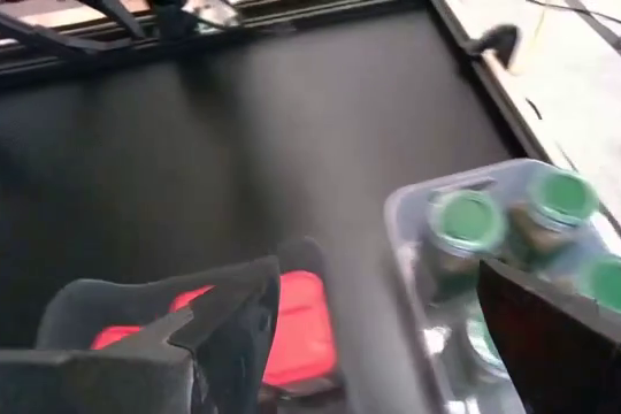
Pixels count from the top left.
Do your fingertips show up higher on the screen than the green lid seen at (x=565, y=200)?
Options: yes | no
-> no
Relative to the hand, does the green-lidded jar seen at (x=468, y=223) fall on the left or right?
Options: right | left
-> right
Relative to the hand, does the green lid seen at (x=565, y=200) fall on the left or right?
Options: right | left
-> right
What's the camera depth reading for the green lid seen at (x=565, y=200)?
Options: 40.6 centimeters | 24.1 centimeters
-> 24.1 centimeters
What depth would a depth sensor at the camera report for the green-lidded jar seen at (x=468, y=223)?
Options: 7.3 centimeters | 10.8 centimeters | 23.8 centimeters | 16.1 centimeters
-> 23.8 centimeters
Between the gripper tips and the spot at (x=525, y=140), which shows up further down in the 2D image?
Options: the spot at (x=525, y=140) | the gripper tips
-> the gripper tips
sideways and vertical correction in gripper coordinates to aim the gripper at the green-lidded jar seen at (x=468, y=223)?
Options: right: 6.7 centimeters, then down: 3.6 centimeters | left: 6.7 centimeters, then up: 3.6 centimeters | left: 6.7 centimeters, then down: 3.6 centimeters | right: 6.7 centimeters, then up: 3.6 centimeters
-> right: 6.7 centimeters, then down: 3.6 centimeters
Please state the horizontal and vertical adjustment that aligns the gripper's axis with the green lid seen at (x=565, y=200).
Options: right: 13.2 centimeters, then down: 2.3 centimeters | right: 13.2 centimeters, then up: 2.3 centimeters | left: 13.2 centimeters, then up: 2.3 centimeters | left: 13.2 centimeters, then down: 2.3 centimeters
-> right: 13.2 centimeters, then down: 2.3 centimeters
